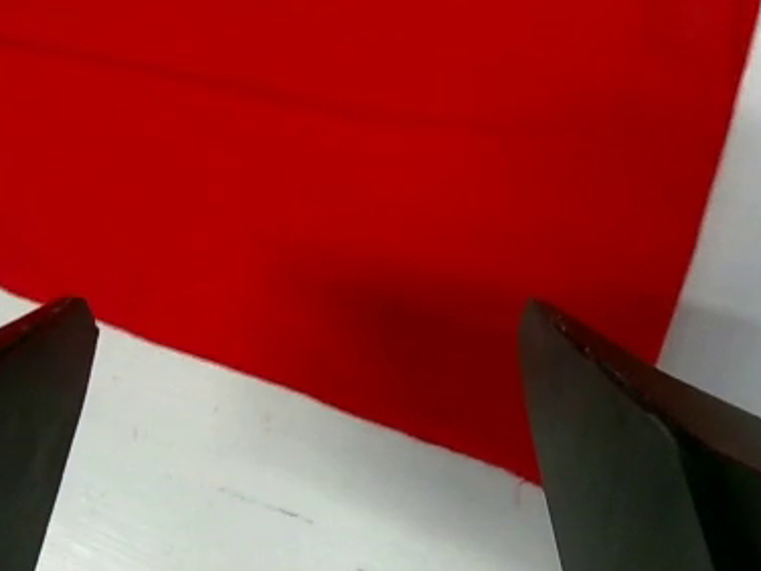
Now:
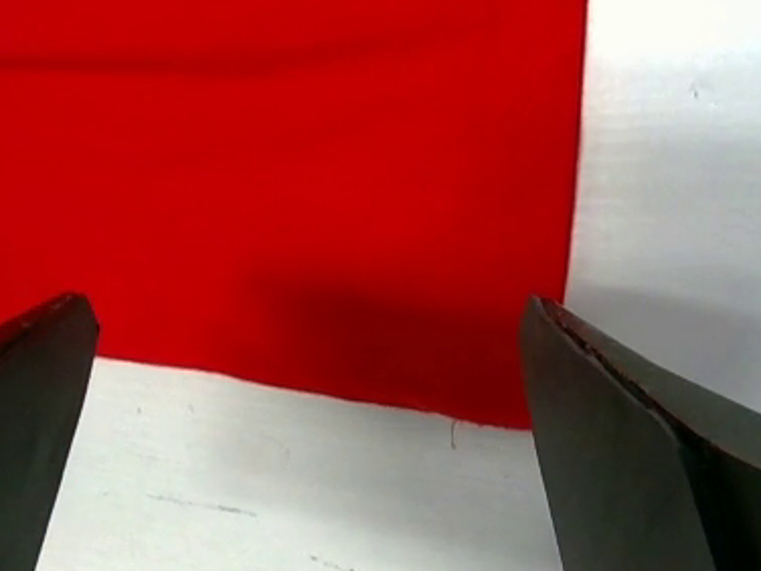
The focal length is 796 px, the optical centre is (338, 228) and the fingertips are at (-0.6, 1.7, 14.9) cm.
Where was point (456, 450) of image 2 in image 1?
[520, 509]
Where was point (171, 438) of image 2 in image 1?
[237, 437]
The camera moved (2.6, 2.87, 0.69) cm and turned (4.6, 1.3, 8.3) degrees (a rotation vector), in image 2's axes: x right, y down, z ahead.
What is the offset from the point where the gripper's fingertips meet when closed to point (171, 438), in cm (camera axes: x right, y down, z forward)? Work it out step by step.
Match in image 1: (237, 437)
Lens distortion: small
Corrected for the turn = (237, 437) rotated by (-4.6, -1.3, -8.3) degrees = (253, 522)
Disparity in y = 522 - 438 = 84 px
Pixels from centre = 522 - 228 = 294 px
Depth = (focal length * move down - pixels from centre * move ahead) / disparity = (796 * 2.87 - 294 * 0.69) / 84 = (2284.52 - 202.86) / 84 = 2081.66 / 84 = 24.8 cm
Right of the camera = (x - centre x) * depth / focal length = (171 - 338) * 24.8 / 796 = -5.2 cm
Down from the camera = (y - centre y) * depth / focal length = (438 - 228) * 24.8 / 796 = 6.5 cm
Offset = (right, down, depth) - fingertips = (-5.2, 6.5, 24.8) - (-0.6, 1.7, 14.9) = (-4.6, 4.8, 9.9) cm
Between the fingers? no
